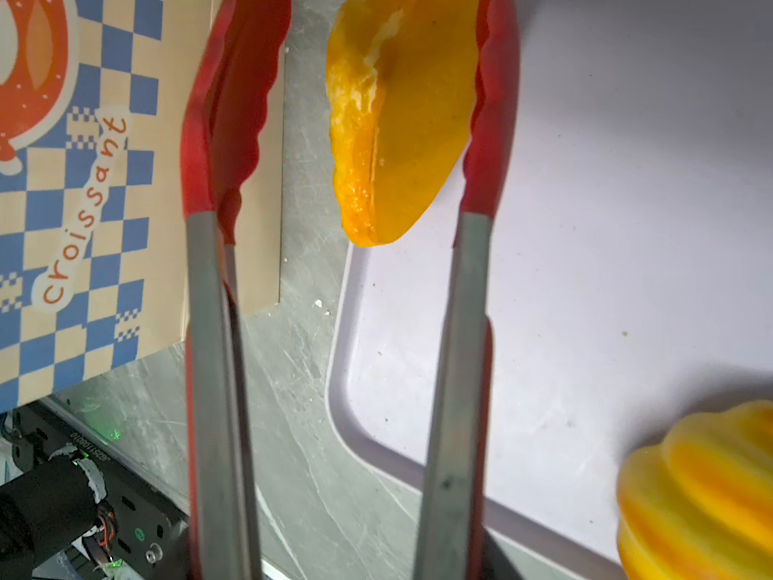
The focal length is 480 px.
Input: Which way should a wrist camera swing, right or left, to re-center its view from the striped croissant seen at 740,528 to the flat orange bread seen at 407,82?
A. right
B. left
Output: B
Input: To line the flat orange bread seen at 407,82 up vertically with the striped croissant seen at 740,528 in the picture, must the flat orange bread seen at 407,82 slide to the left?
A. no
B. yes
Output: A
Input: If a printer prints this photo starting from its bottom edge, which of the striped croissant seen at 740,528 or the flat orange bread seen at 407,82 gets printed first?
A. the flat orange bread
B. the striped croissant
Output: B
